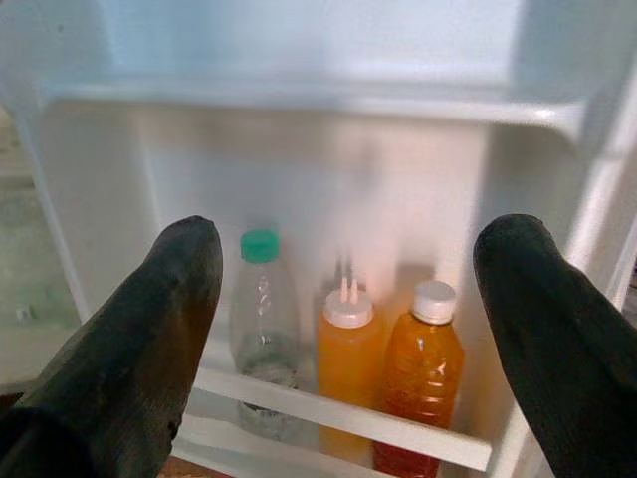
For my lab report, what is the width of the green cap seen at (x=260, y=243)? About 3 centimeters
Is the white cap seen at (x=434, y=296) farther from the camera than the green cap seen at (x=260, y=243), or is it the other way around? The green cap
What's the distance between the orange juice bottle seen at (x=423, y=356) and the white cap seen at (x=434, y=296)? About 4 centimeters
How much distance separates the camera from the orange juice bottle seen at (x=423, y=356)? About 26 centimeters
